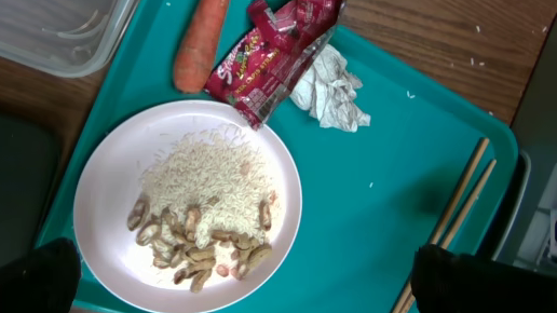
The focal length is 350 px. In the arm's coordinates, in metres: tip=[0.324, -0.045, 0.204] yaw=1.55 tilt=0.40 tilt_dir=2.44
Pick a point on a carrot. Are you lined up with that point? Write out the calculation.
Carrot: at (194, 60)
Going straight down, the gripper lands at: (181, 138)
Offset right in the picture ≈ 0.009 m
Offset up in the picture ≈ 0.061 m
Picture right, in the arm's axes = (cos(yaw), sin(yaw)) = (cos(1.55), sin(1.55)) = (0.021, 1.000)
Picture up, in the arm's axes = (-sin(yaw), cos(yaw)) = (-1.000, 0.021)
Move = offset right * picture right + offset up * picture up = 0.009 * (0.021, 1.000) + 0.061 * (-1.000, 0.021) = (-0.061, 0.010) m
New position = tip + move = (0.324, -0.045) + (-0.061, 0.010) = (0.263, -0.035) m
Distance to move = sqrt((-0.061)^2 + 0.010^2) = 0.062 m
Lined up (within 0.02 m)? 0.062 >= 0.02, so no
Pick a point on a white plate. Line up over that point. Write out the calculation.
White plate: at (146, 134)
Going straight down, the gripper lands at: (181, 138)
Offset right in the picture ≈ -0.028 m
Offset up in the picture ≈ 0.003 m
Picture right, in the arm's axes = (cos(yaw), sin(yaw)) = (cos(1.55), sin(1.55)) = (0.021, 1.000)
Picture up, in the arm's axes = (-sin(yaw), cos(yaw)) = (-1.000, 0.021)
Move = offset right * picture right + offset up * picture up = -0.028 * (0.021, 1.000) + 0.003 * (-1.000, 0.021) = (-0.004, -0.028) m
New position = tip + move = (0.324, -0.045) + (-0.004, -0.028) = (0.320, -0.073) m
Distance to move = sqrt((-0.004)^2 + (-0.028)^2) = 0.028 m
Lined up before the move (within 0.02 m)? 0.028 >= 0.02, so no
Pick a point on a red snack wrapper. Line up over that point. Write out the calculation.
Red snack wrapper: at (252, 82)
Going straight down, the gripper lands at: (181, 138)
Offset right in the picture ≈ 0.056 m
Offset up in the picture ≈ 0.046 m
Picture right, in the arm's axes = (cos(yaw), sin(yaw)) = (cos(1.55), sin(1.55)) = (0.021, 1.000)
Picture up, in the arm's axes = (-sin(yaw), cos(yaw)) = (-1.000, 0.021)
Move = offset right * picture right + offset up * picture up = 0.056 * (0.021, 1.000) + 0.046 * (-1.000, 0.021) = (-0.045, 0.057) m
New position = tip + move = (0.324, -0.045) + (-0.045, 0.057) = (0.279, 0.012) m
Distance to move = sqrt((-0.045)^2 + 0.057^2) = 0.073 m
Lined up before the move (within 0.02 m)? 0.073 >= 0.02, so no
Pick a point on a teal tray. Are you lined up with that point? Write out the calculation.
Teal tray: at (334, 287)
Going straight down, the gripper lands at: (181, 138)
Offset right in the picture ≈ 0.152 m
Offset up in the picture ≈ -0.162 m
Picture right, in the arm's axes = (cos(yaw), sin(yaw)) = (cos(1.55), sin(1.55)) = (0.021, 1.000)
Picture up, in the arm's axes = (-sin(yaw), cos(yaw)) = (-1.000, 0.021)
Move = offset right * picture right + offset up * picture up = 0.152 * (0.021, 1.000) + (-0.162) * (-1.000, 0.021) = (0.165, 0.149) m
New position = tip + move = (0.324, -0.045) + (0.165, 0.149) = (0.489, 0.104) m
Distance to move = sqrt(0.165^2 + 0.149^2) = 0.222 m
Lined up (within 0.02 m)? 0.222 >= 0.02, so no
